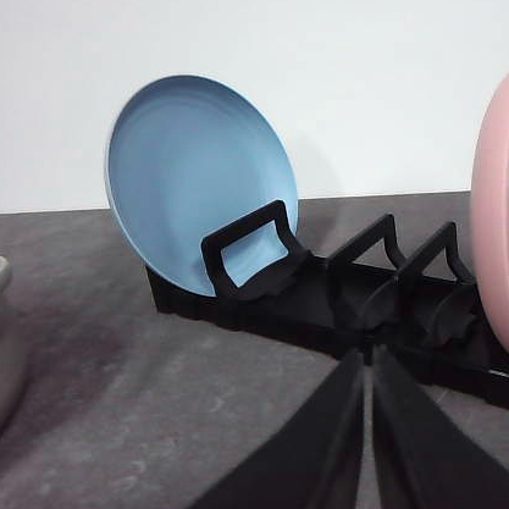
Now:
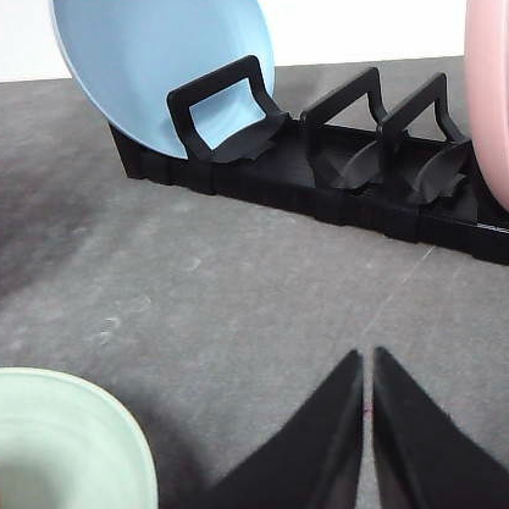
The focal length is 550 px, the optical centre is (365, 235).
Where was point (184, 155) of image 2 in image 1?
[213, 293]
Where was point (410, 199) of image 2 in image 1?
[424, 342]
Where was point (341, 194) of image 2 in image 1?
[358, 335]
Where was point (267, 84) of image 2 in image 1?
[291, 224]
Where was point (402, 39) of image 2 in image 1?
[414, 176]
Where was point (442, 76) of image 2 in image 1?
[452, 225]
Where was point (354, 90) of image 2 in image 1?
[371, 237]
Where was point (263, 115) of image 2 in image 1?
[286, 252]
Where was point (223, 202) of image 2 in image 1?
[246, 338]
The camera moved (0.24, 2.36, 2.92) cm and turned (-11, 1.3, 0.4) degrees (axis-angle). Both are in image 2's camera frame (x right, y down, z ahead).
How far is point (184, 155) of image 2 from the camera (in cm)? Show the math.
In image 1: (213, 293)
Lens distortion: small
Corrected for the turn = (213, 293) rotated by (11, -1.3, -0.4) degrees = (200, 188)
Disparity in y = 188 - 155 = 33 px
Pixels from centre = 188 - 235 = -47 px
Depth = (focal length · move down - pixels from centre · move ahead) / disparity = (550 · 2.36 - (-47) · 2.92) / 33 = (1298 - (-137.24)) / 33 = 1435.24 / 33 = 43.5 cm
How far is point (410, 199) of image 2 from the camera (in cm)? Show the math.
In image 1: (424, 342)
Lens distortion: small
Corrected for the turn = (424, 342) rotated by (11, -1.3, -0.4) degrees = (411, 235)
Disparity in y = 235 - 199 = 36 px
Pixels from centre = 235 - 235 = 0 px
Depth = (focal length · move down - pixels from centre · move ahead) / disparity = (550 · 2.36 - 0 · 2.92) / 36 = (1298 - 0) / 36 = 1298 / 36 = 36.1 cm
